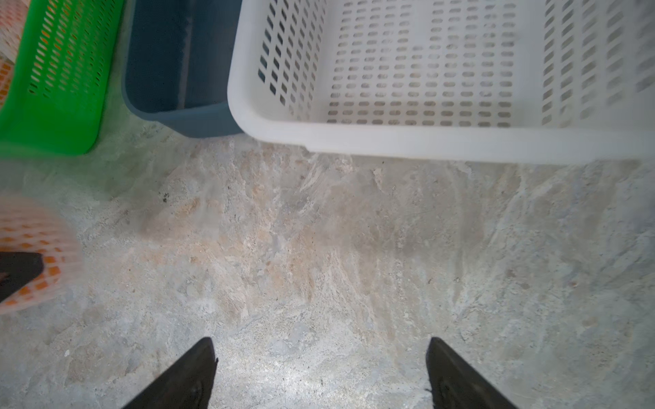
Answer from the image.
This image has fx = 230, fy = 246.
Query: In terms of distance from the camera, does the spot at (x=134, y=384) exceed the spot at (x=92, y=231)?
Result: nope
Query: What distance separates the spot at (x=519, y=48) from the camera (metres)? A rough figure will do. Use a full sentence.
Result: The camera sees the spot at (x=519, y=48) at a depth of 0.21 m.
Query: Tell me if the spot at (x=220, y=298) is nearer to the camera than 0.4 m.
Result: yep
Query: If I drew a straight line from the spot at (x=264, y=176) to the spot at (x=220, y=298), how long would it be (metres)? A rough figure will do. Use a full sentence.
Result: The real-world distance between the spot at (x=264, y=176) and the spot at (x=220, y=298) is approximately 0.13 m.
Query: how far away is the spot at (x=400, y=147) from the camera in this shot
(Unit: metres) A rough figure will do. Tell me briefly.
Result: The depth of the spot at (x=400, y=147) is 0.13 m.
